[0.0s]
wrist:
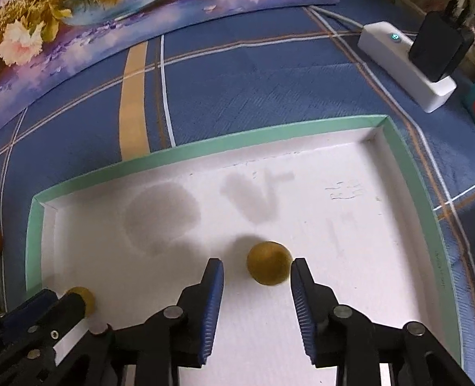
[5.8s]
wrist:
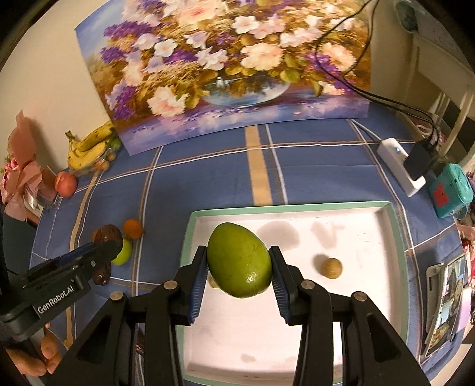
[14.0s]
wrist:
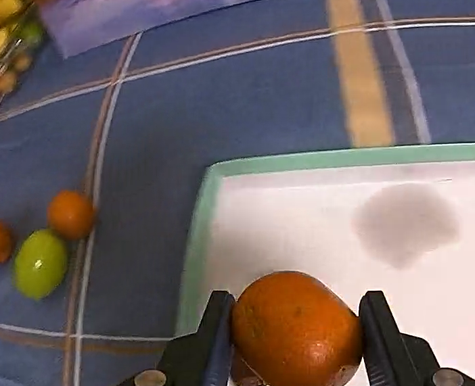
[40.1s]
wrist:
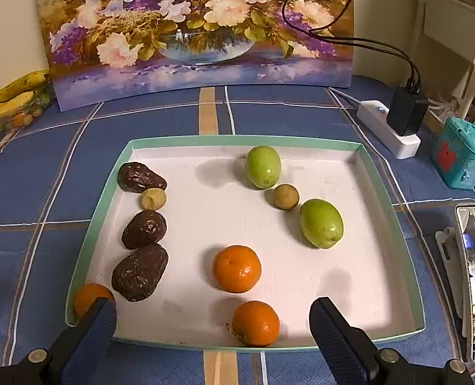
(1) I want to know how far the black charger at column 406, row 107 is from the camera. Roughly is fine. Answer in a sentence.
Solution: The black charger at column 406, row 107 lies at roughly 12 inches from the camera.
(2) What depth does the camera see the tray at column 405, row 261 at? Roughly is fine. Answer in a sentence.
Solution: The tray at column 405, row 261 sits 8 inches from the camera.
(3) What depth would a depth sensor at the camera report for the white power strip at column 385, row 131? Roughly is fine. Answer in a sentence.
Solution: The distance between the camera and the white power strip at column 385, row 131 comes out to 14 inches.
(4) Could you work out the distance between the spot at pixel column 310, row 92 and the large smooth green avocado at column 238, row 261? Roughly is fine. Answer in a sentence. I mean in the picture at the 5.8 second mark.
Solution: In the real scene, the spot at pixel column 310, row 92 and the large smooth green avocado at column 238, row 261 are separated by 14 inches, point to point.
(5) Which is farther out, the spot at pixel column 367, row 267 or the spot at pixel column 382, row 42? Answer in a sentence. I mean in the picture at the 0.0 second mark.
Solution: Of the spot at pixel column 367, row 267 and the spot at pixel column 382, row 42, the more remote from the camera is the spot at pixel column 382, row 42.
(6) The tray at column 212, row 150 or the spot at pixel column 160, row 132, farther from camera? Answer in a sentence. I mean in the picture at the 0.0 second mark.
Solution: Of the pair the tray at column 212, row 150 and the spot at pixel column 160, row 132, the one farther out is the spot at pixel column 160, row 132.
